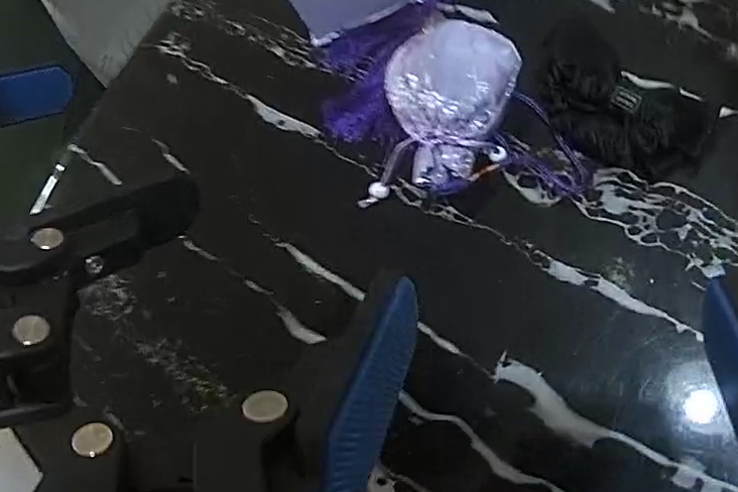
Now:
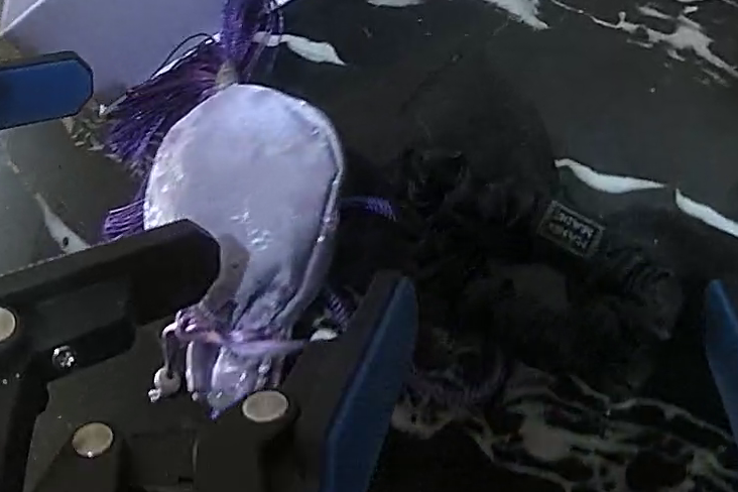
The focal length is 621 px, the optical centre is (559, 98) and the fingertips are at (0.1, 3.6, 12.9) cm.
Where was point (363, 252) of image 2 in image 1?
[517, 113]
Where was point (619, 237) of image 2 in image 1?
[649, 102]
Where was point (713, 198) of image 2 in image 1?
[698, 93]
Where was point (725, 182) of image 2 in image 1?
[704, 88]
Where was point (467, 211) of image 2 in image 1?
[575, 92]
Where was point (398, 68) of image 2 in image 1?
[531, 26]
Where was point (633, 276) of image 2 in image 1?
[655, 117]
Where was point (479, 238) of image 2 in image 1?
[580, 105]
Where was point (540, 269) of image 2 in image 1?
[610, 121]
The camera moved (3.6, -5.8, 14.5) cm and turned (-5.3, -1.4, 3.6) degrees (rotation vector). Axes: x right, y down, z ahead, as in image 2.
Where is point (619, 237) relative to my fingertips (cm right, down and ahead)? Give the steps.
In image 1: (649, 102)
Lens distortion: small
With the camera's turn undone = (649, 102) rotated by (5.3, 1.4, -3.6) degrees = (663, 38)
Shift in y = 38 − 237 = -199 px
Pixels from centre = 38 − 98 = -60 px
Depth = (focal length × move down − pixels from centre × move ahead) ÷ shift = (621 × (-5.8) − (-60) × 14.5) ÷ (-199) = (-3601.8 − (-870)) ÷ (-199) = -2731.8 ÷ (-199) = 13.7 cm
Right of the camera = (x − centre x) × depth ÷ focal length = (619 − 559) × 13.7 ÷ 621 = 1.3 cm
Down from the camera = (y − centre y) × depth ÷ focal length = (237 − 98) × 13.7 ÷ 621 = 3.1 cm
Offset = (right, down, depth) − fingertips = (1.3, 3.1, 13.7) − (0.1, 3.6, 12.9) = (1.2, -0.5, 0.8) cm
Between the fingers? maybe
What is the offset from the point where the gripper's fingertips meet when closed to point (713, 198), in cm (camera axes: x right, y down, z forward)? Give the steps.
In image 1: (698, 93)
Lens distortion: small
With the camera's turn undone = (698, 93) rotated by (5.3, 1.4, -3.6) degrees = (712, 26)
Shift in y = 26 − 198 = -172 px
Pixels from centre = 26 − 98 = -72 px
Depth = (focal length × move down − pixels from centre × move ahead) ÷ shift = (621 × (-5.8) − (-72) × 14.5) ÷ (-172) = (-3601.8 − (-1044)) ÷ (-172) = -2557.8 ÷ (-172) = 14.9 cm
Right of the camera = (x − centre x) × depth ÷ focal length = (713 − 559) × 14.9 ÷ 621 = 3.7 cm
Down from the camera = (y − centre y) × depth ÷ focal length = (198 − 98) × 14.9 ÷ 621 = 2.4 cm
Offset = (right, down, depth) − fingertips = (3.7, 2.4, 14.9) − (0.1, 3.6, 12.9) = (3.6, -1.2, 2.0) cm
Between the fingers? no
